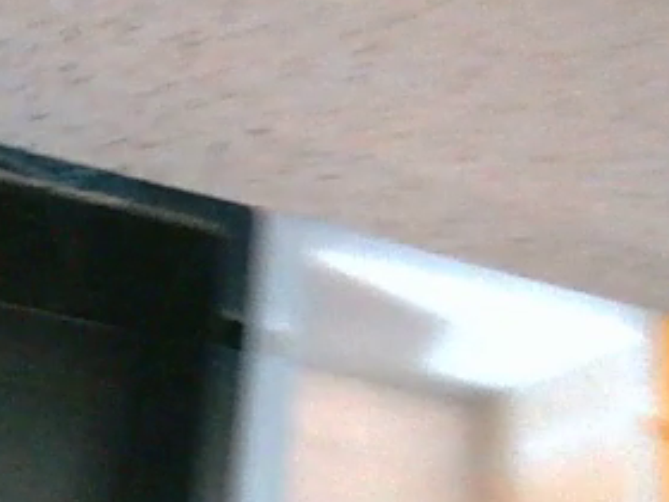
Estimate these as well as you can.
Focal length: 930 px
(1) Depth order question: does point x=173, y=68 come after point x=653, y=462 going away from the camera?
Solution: Yes
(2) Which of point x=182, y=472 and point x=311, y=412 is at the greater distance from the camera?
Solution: Point x=311, y=412 is the farther one.
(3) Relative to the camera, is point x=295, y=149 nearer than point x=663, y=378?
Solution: No
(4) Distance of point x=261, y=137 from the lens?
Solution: 33.9 centimetres.
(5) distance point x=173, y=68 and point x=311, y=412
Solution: Around 13.1 centimetres.
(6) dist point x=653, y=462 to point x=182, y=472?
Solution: Roughly 12.8 centimetres in a straight line.
